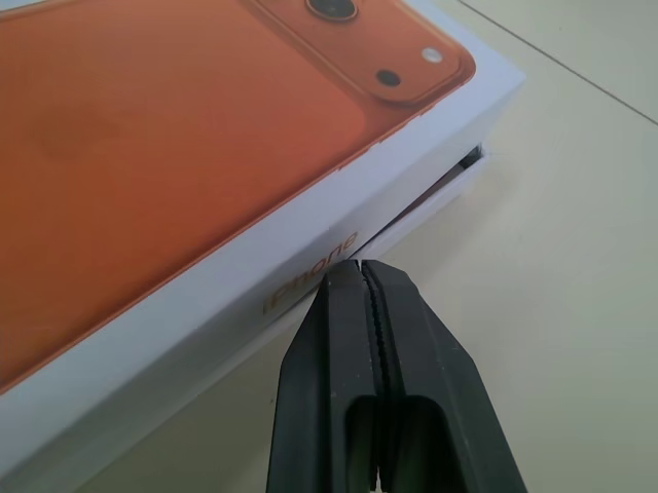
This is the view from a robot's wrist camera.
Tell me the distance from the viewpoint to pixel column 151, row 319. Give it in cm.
6.7cm
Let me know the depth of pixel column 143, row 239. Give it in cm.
7.3cm
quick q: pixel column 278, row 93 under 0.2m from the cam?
yes
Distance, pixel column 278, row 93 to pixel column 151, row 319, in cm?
5.8cm
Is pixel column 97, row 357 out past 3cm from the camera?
yes
